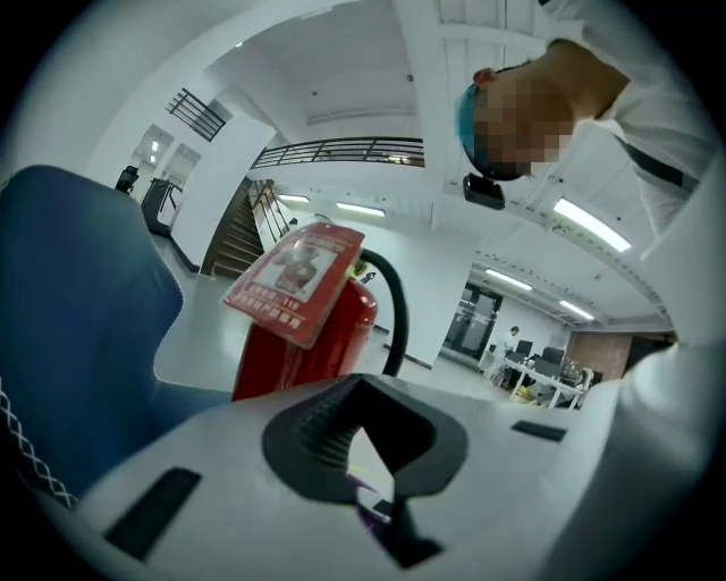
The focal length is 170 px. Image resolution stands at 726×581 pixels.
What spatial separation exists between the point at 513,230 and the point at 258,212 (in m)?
5.152

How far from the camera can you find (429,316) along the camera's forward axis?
299.7cm

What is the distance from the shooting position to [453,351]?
4514 mm

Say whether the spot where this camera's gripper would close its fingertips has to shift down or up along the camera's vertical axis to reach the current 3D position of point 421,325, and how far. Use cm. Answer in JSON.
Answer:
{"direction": "down", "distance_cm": 55.1}

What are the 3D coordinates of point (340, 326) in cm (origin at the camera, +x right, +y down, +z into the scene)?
(-1.7, 2.9, 14.4)

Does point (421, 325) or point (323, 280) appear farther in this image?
point (421, 325)

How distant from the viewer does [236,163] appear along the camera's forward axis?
1598 mm

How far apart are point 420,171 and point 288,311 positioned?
2.974 m

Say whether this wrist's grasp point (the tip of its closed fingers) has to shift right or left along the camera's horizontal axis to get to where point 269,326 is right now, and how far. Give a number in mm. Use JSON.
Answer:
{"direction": "left", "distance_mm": 69}

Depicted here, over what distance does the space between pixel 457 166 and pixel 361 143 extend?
2.191 metres

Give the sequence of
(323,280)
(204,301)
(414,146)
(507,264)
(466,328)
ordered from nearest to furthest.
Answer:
(323,280), (204,301), (414,146), (507,264), (466,328)

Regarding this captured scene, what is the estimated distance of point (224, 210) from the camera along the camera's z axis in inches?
59.18

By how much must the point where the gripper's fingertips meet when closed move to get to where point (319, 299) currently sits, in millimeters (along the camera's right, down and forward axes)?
(-38, -48, 10)

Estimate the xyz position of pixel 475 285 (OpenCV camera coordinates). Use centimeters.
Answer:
(342.6, -20.1, 458.1)

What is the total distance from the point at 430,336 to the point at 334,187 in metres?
3.501

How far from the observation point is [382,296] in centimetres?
334.4

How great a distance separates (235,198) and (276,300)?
7.484 feet

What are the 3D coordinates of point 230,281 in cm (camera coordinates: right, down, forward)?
(-165.4, -12.9, 188.2)

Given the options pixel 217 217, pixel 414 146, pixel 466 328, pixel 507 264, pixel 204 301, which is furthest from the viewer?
pixel 466 328

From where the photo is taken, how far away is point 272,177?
3556 millimetres

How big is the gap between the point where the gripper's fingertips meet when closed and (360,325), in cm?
5.0

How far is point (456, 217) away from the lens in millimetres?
2648

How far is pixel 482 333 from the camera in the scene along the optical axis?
4.310 meters

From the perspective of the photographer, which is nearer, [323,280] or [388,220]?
[323,280]

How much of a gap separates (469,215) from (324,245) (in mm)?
3160

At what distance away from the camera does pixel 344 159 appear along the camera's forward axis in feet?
10.122

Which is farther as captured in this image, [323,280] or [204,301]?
[204,301]
